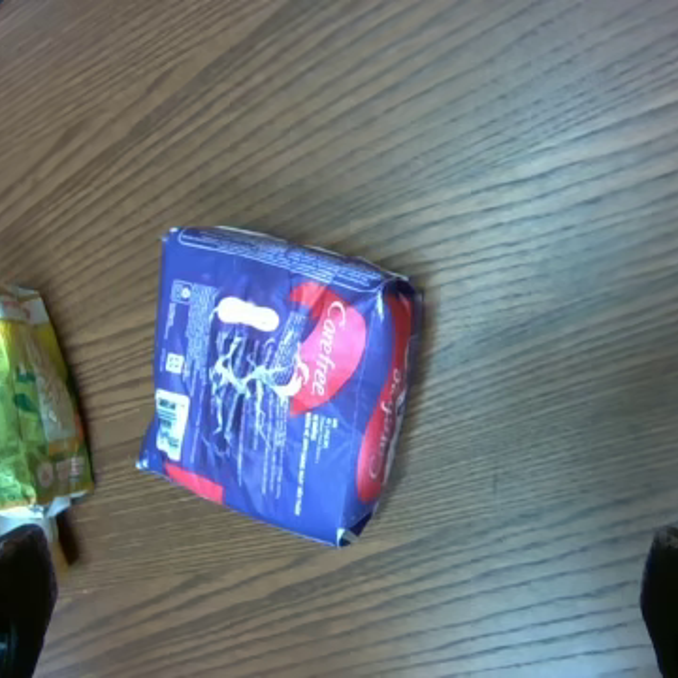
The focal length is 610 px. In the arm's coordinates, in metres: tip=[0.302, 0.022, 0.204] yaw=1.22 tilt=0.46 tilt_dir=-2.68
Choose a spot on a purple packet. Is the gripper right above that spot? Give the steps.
Purple packet: at (285, 339)
Spot straight below the gripper: (495, 360)
Offset right in the image: about -0.082 m
Offset up in the image: about 0.012 m
Image right, in the arm's axes = (cos(yaw), sin(yaw)) = (cos(1.22), sin(1.22)) = (0.344, 0.939)
Image up, in the arm's axes = (-sin(yaw), cos(yaw)) = (-0.939, 0.344)
Move = offset right * image right + offset up * image up = -0.082 * (0.344, 0.939) + 0.012 * (-0.939, 0.344) = (-0.039, -0.073) m
Goal = tip + move = (0.302, 0.022) + (-0.039, -0.073) = (0.263, -0.051) m
Distance to move = sqrt((-0.039)^2 + (-0.073)^2) = 0.083 m
Lined up (within 0.02 m)? 0.083 >= 0.02, so no
